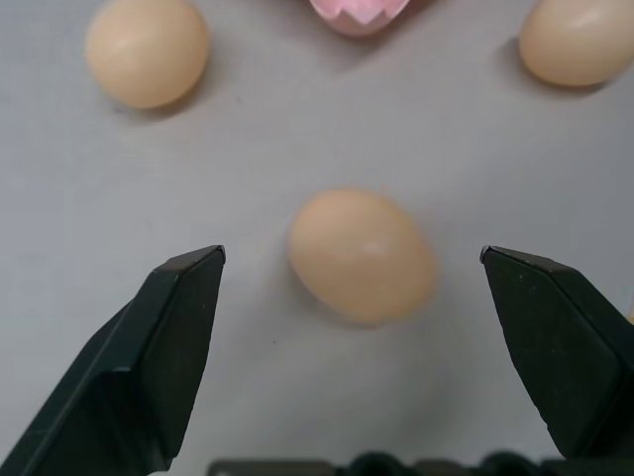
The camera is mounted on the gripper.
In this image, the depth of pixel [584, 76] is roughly 152 mm.
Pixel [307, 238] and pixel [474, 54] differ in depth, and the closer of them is pixel [307, 238].
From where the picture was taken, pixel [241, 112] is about 155 mm away.
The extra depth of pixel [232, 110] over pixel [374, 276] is 47 mm.
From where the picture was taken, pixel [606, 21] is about 138 mm away.
